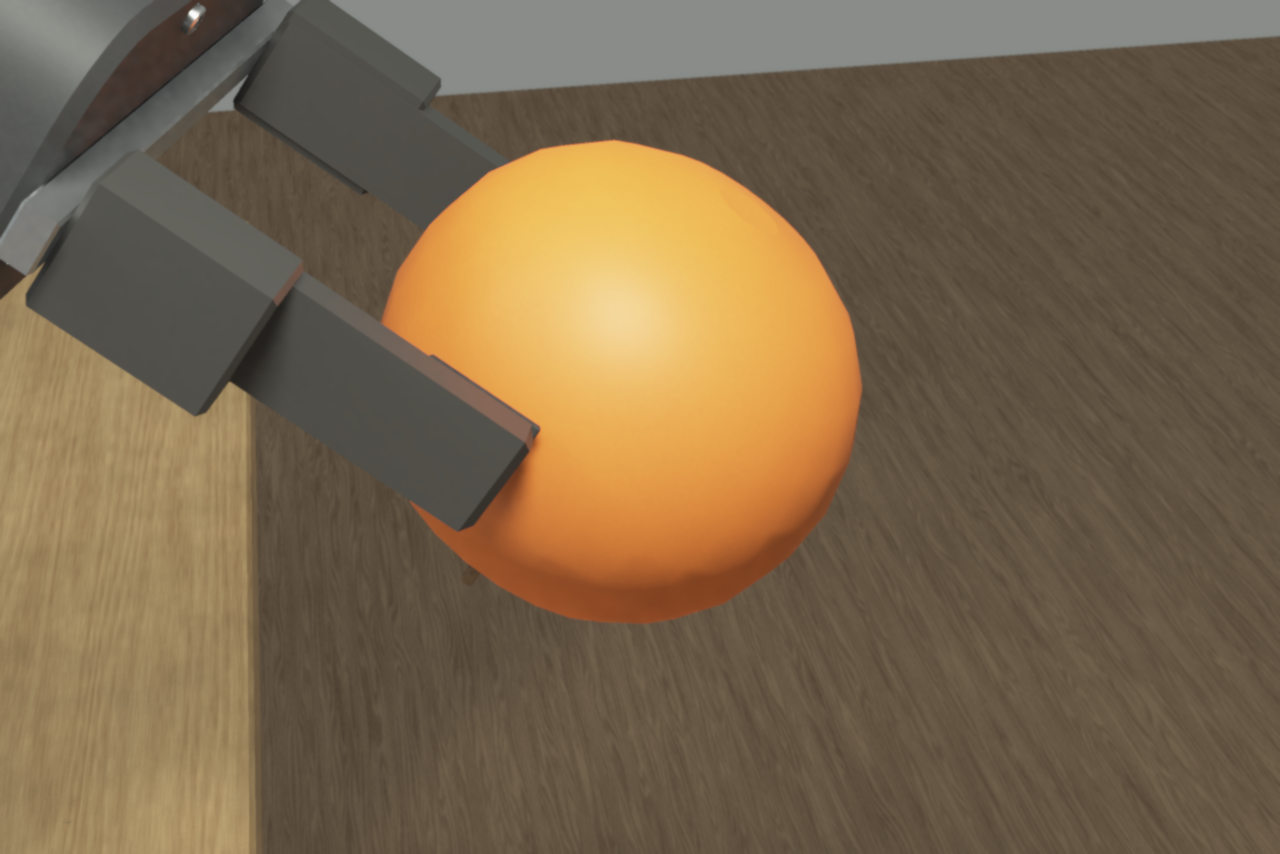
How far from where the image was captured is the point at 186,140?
4.235m

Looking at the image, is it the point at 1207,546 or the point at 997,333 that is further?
the point at 997,333

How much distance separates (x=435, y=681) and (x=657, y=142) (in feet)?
6.300

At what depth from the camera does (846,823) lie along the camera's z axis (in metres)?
2.211

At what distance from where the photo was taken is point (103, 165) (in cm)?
30.8

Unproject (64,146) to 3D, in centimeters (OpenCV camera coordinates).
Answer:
(-7.9, -3.8, 29.1)

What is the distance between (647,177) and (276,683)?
220.2cm

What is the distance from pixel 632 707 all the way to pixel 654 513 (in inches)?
83.06

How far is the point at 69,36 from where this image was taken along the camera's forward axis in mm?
286

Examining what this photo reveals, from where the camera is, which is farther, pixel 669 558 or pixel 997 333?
pixel 997 333

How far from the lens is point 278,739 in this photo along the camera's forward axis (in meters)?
2.368

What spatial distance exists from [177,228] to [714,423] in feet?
0.277

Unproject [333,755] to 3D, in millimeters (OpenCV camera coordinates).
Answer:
(-338, 362, 2338)

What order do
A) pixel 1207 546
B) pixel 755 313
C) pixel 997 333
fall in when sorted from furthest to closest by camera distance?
pixel 997 333, pixel 1207 546, pixel 755 313

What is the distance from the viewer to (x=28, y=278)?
1160 mm

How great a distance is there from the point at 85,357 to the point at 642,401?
799mm

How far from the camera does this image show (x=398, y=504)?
2.854 m

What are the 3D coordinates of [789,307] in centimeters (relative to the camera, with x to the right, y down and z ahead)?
(2.3, -1.9, 33.1)

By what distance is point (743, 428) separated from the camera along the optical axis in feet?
1.059

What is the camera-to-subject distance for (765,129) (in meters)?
4.222

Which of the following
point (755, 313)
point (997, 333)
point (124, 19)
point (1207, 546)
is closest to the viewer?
point (124, 19)

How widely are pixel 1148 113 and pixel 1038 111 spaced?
0.218 meters
